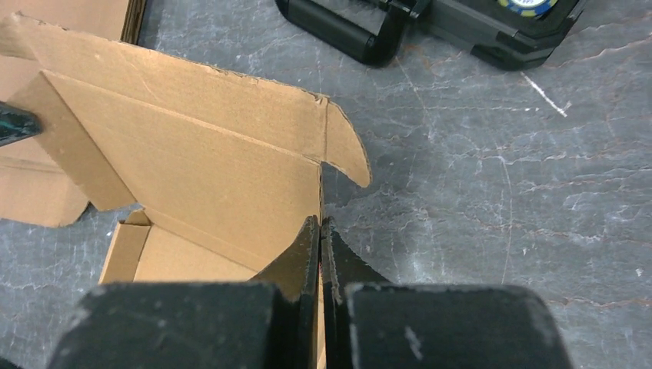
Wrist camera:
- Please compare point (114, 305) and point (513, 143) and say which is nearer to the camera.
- point (114, 305)
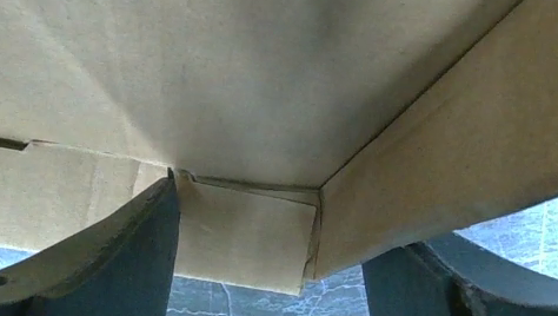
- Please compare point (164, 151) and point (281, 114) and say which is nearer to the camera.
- point (281, 114)
